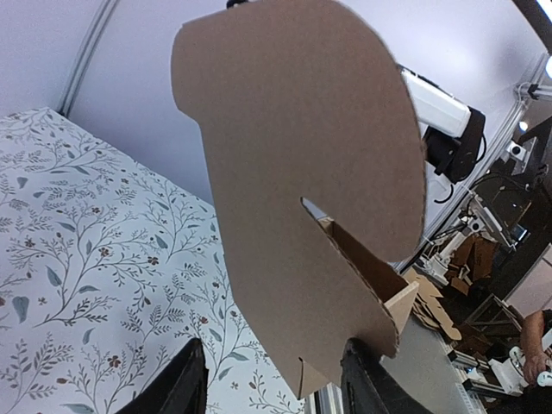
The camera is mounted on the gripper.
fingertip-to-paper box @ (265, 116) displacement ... Left by 0.00m; up by 0.07m; forward by 0.03m
